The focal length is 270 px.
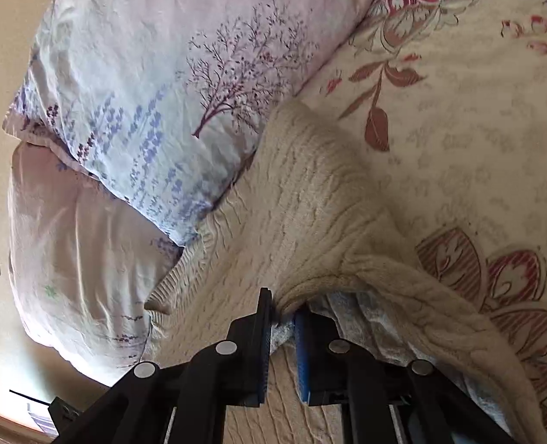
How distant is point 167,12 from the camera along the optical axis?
0.541 feet

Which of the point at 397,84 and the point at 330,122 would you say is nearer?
the point at 397,84

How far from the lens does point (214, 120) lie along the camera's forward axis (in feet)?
0.715

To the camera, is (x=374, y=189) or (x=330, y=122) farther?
(x=330, y=122)

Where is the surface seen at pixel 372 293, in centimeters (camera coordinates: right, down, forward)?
(3.7, 2.6, 9.1)

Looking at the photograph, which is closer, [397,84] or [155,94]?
[397,84]

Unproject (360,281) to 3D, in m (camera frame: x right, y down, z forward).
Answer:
(0.032, 0.022, 0.094)

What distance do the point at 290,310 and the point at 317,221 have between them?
4.4 cm

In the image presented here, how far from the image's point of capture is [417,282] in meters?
0.080

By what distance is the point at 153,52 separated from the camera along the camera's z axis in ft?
0.607

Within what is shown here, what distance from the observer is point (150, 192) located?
267 mm

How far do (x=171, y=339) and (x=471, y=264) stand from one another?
32.4cm

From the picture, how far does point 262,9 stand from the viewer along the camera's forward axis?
0.528ft

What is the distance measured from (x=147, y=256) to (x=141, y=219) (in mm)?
51

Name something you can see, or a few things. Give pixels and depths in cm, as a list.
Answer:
- floral bed cover (500,121): 7.4 cm

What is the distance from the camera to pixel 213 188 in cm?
26.5

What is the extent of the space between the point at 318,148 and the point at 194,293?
0.672ft

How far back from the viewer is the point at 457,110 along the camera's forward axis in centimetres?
9.4
